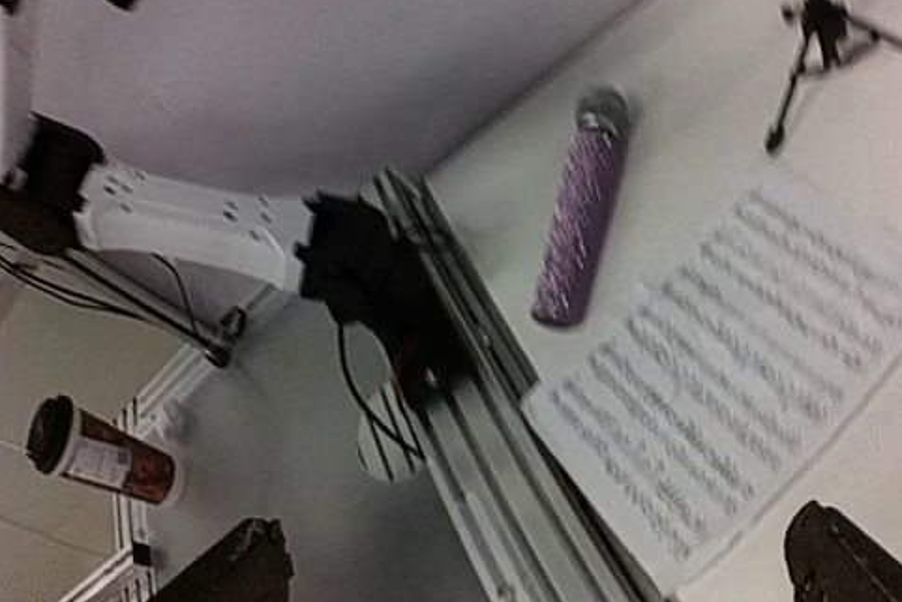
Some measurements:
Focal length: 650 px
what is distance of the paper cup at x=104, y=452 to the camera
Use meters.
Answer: 0.56
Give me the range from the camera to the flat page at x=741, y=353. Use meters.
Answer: 0.45
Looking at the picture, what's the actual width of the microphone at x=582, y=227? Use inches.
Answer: 2
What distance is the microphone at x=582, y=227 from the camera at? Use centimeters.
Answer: 55
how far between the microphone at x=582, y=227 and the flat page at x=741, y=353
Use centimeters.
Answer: 17
